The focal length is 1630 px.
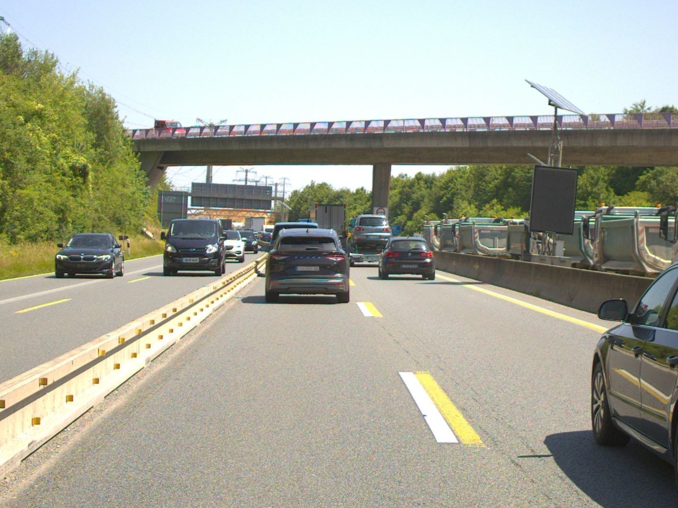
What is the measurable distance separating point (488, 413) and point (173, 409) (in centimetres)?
266

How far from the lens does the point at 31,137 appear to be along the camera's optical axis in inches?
2757

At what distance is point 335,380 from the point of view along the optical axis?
650 inches

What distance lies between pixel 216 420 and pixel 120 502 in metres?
3.77

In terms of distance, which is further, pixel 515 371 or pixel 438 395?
pixel 515 371

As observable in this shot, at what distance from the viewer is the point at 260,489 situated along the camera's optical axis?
9.64 meters

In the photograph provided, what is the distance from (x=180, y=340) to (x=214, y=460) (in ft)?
31.8

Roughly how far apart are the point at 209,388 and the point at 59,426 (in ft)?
14.3

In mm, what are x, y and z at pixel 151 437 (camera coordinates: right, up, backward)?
(-1379, -1340, -11954)

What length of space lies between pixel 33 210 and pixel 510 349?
52.8m

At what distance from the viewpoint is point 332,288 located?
3419cm

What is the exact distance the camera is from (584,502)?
9.36m

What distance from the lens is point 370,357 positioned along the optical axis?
19617mm

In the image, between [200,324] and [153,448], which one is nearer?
[153,448]

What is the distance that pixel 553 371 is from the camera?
18144 millimetres

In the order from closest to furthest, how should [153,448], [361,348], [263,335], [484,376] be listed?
[153,448], [484,376], [361,348], [263,335]

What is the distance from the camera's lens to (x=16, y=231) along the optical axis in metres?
70.4

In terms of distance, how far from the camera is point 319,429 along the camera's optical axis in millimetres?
12460

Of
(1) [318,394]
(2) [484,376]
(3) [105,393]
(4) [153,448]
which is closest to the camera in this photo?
(4) [153,448]

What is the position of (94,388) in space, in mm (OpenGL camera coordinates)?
(-2013, -1101, -13419)

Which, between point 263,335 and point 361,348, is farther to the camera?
point 263,335

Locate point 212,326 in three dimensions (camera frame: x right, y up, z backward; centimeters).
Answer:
(-197, -113, -2544)

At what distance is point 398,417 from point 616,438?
2477mm
